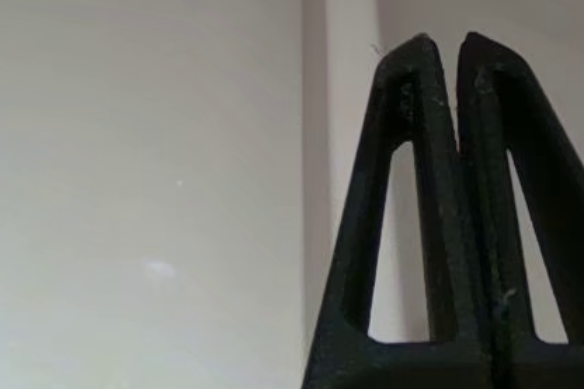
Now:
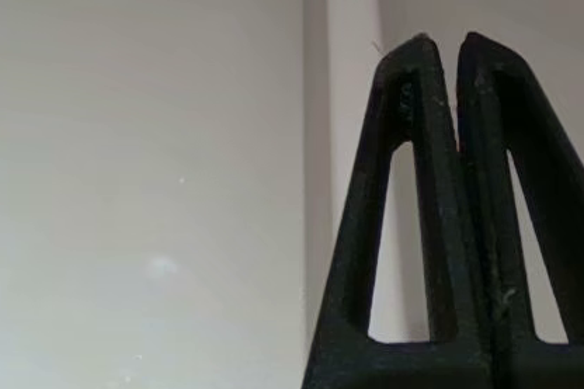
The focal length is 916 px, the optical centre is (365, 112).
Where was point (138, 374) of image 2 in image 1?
[134, 380]
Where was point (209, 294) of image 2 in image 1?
[207, 298]
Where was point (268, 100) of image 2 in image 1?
[266, 102]
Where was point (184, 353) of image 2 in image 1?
[181, 358]
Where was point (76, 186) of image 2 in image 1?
[72, 189]
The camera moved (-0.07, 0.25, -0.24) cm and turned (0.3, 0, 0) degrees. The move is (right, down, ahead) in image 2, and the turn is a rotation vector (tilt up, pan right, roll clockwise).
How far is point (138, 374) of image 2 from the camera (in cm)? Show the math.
Same point in image 1: (134, 380)
Lens distortion: small
With the camera's turn undone = (134, 380) rotated by (-0.3, 0, 0) degrees = (134, 385)
Shift in y = 385 - 374 = 11 px
Pixels from centre = 385 - 112 = 273 px
Depth = (focal length * move down - pixels from centre * move ahead) / shift = (916 * 0.25 - 273 * (-0.24)) / 11 = (229 - (-65.52)) / 11 = 294.52 / 11 = 26.8 cm
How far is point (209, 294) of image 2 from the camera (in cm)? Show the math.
Same point in image 1: (207, 298)
Lens distortion: small
With the camera's turn undone = (207, 298) rotated by (-0.3, 0, 0) degrees = (207, 303)
Shift in y = 303 - 294 = 9 px, too small to triangulate
Depth by eye: about 27.8 cm
